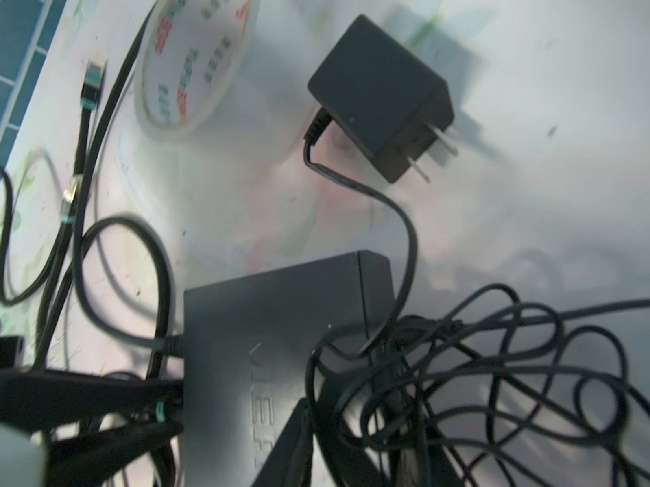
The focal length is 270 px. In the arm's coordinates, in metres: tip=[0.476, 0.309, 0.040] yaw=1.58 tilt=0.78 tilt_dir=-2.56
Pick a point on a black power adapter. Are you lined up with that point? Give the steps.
Black power adapter: at (380, 96)
Where the gripper would land if it went straight down: (348, 411)
Gap right in the image ≈ 0.017 m
Gap up in the image ≈ 0.104 m
Image right, in the arm's axes = (cos(yaw), sin(yaw)) = (cos(1.58), sin(1.58)) = (-0.009, 1.000)
Image up, in the arm's axes = (-sin(yaw), cos(yaw)) = (-1.000, -0.009)
Move = gap right × image right + gap up × image up = 0.017 × (-0.009, 1.000) + 0.104 × (-1.000, -0.009) = (-0.104, 0.016) m
Goal = tip + move = (0.476, 0.309) + (-0.104, 0.016) = (0.372, 0.325) m
Length of the move = √((-0.104)² + 0.016²) = 0.105 m
Lined up (within 0.02 m)? 0.105 ≥ 0.02, so no
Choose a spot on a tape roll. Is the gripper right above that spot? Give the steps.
Tape roll: at (195, 62)
Where the gripper would land if it went straight down: (348, 411)
Gap right in the image ≈ -0.100 m
Gap up in the image ≈ 0.169 m
Image right, in the arm's axes = (cos(yaw), sin(yaw)) = (cos(1.58), sin(1.58)) = (-0.009, 1.000)
Image up, in the arm's axes = (-sin(yaw), cos(yaw)) = (-1.000, -0.009)
Move = gap right × image right + gap up × image up = -0.100 × (-0.009, 1.000) + 0.169 × (-1.000, -0.009) = (-0.168, -0.102) m
Goal = tip + move = (0.476, 0.309) + (-0.168, -0.102) = (0.308, 0.207) m
Length of the move = √((-0.168)² + (-0.102)²) = 0.197 m
Lined up (within 0.02 m)? 0.197 ≥ 0.02, so no
